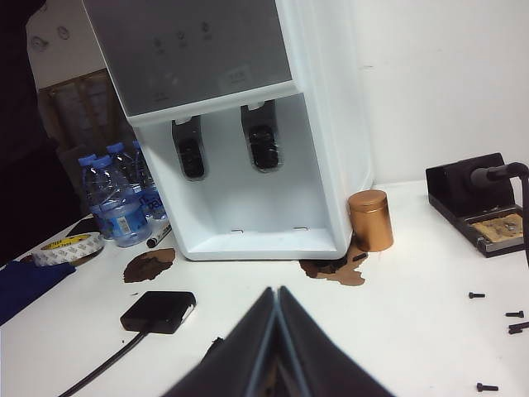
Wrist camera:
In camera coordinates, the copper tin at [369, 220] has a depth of 45 centimeters.
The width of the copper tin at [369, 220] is 4 centimeters.
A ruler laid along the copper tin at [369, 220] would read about 8 centimeters.
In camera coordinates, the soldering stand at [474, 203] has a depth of 45 centimeters.
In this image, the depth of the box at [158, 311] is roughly 42 centimeters.
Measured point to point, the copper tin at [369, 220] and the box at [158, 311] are 26 centimeters apart.
